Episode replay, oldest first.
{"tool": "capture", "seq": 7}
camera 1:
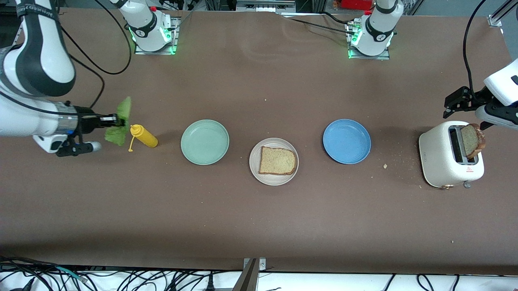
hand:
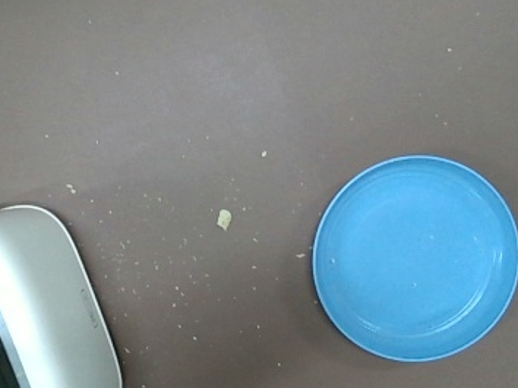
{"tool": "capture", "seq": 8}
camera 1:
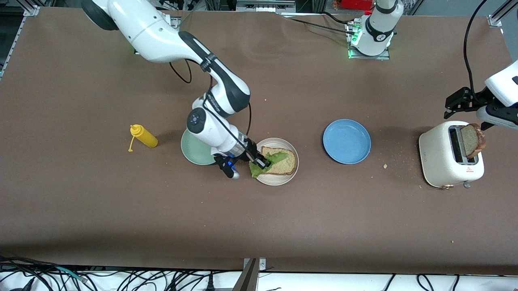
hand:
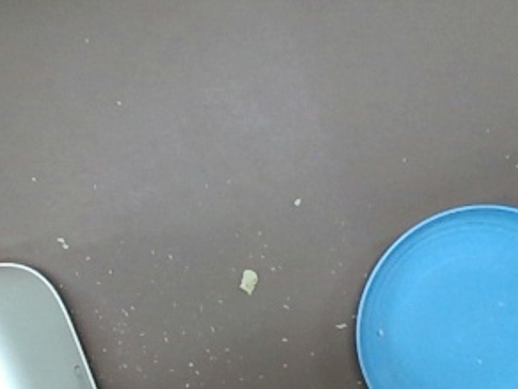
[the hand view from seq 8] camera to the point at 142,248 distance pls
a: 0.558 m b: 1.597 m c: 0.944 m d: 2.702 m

a

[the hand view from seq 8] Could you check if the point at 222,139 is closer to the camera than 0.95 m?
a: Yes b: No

a

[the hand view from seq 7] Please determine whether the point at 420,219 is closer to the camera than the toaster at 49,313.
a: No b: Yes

a

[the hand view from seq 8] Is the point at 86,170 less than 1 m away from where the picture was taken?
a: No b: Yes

b

